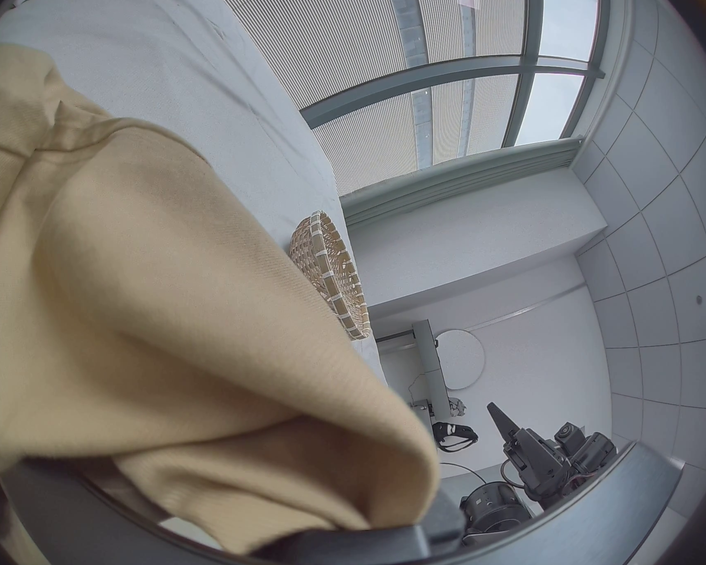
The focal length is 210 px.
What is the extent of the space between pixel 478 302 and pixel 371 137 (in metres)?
2.037

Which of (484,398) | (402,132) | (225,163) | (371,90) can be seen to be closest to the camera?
(225,163)

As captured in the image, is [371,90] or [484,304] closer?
[371,90]

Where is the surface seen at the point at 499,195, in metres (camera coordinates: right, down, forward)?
(1.432, -0.832, 1.756)

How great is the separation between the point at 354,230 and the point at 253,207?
5.656 ft

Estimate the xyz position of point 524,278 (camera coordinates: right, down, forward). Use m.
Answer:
(2.053, -0.045, 2.173)

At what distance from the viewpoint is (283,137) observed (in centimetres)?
54.5

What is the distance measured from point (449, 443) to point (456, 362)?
2.791 feet

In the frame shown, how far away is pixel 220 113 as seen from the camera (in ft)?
0.849

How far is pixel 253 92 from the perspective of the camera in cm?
40.2

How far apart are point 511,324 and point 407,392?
1420 millimetres

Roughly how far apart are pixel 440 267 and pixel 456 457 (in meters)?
2.078

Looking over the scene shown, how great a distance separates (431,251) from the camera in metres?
1.824

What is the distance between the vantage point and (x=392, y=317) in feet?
8.138

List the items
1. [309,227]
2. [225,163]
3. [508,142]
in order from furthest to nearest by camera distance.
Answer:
[508,142] > [309,227] > [225,163]

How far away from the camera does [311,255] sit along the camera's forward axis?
1.069 ft

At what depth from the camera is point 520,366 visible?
1.985m

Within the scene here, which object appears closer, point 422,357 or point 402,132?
point 402,132

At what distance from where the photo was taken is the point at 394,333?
245.0 cm

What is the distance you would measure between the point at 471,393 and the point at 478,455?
743mm

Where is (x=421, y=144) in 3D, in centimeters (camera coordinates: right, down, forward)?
(51.7, -100.4, 136.7)

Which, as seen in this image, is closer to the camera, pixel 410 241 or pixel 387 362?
pixel 410 241

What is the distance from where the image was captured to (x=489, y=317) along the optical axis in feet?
7.242
